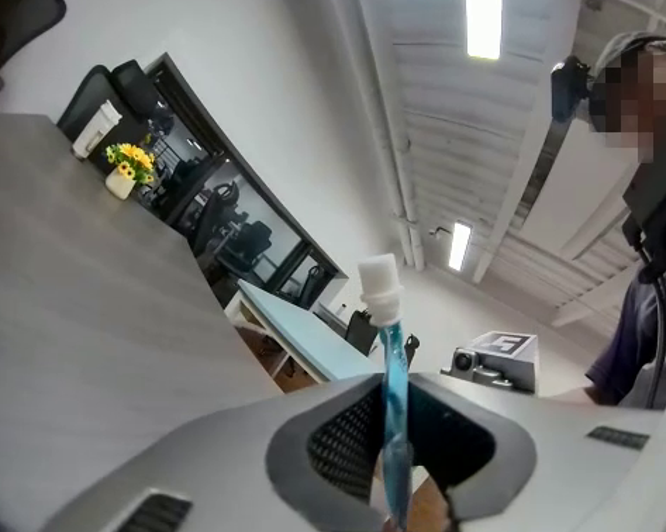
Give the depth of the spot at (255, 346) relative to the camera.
225.7 cm
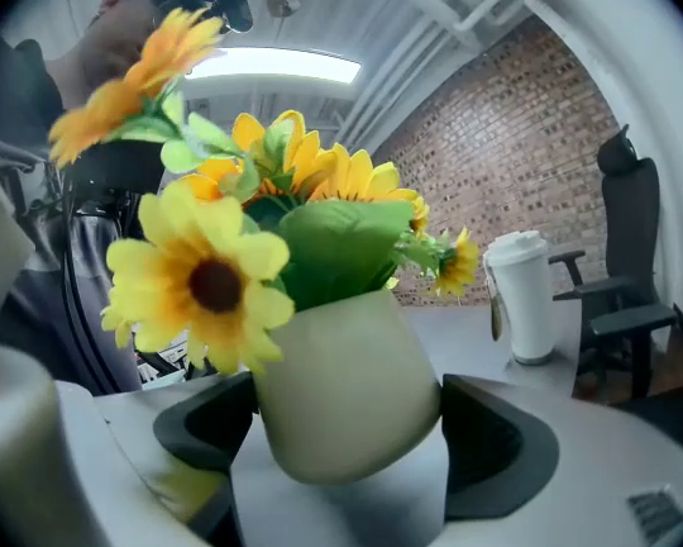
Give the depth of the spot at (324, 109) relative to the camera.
192.9 cm
